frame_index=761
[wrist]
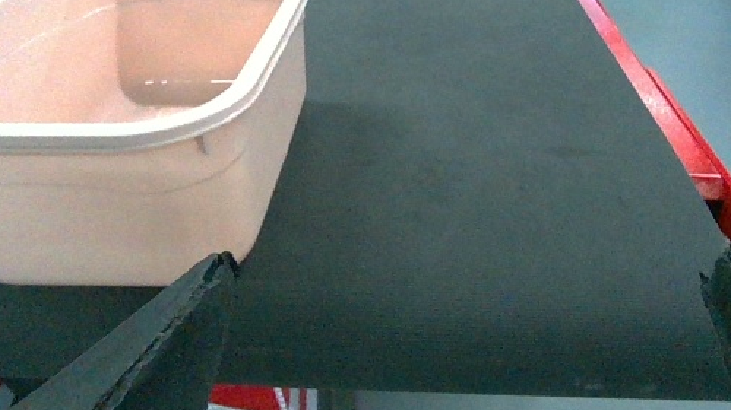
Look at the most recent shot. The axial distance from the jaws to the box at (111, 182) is 18.2 cm.
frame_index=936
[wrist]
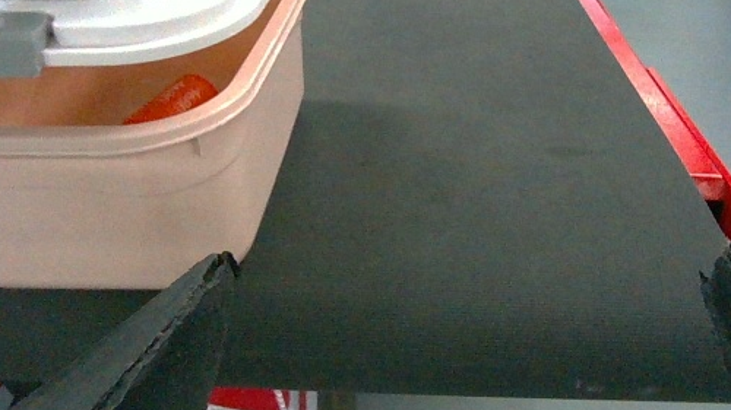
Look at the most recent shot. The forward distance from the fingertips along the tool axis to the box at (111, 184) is 17.9 cm.
